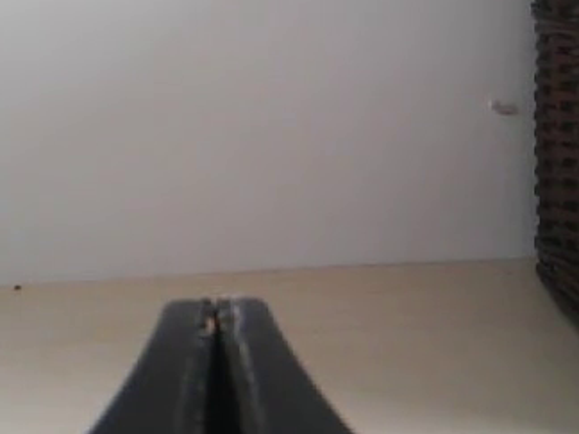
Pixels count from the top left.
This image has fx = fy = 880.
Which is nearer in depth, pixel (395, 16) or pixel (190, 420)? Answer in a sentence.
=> Pixel (190, 420) is closer.
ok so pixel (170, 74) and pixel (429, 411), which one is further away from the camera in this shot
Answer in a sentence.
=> Pixel (170, 74) is farther.
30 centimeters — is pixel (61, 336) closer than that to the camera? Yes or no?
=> No.
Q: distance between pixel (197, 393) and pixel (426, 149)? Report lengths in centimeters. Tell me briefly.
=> Looks like 58.4 centimeters.
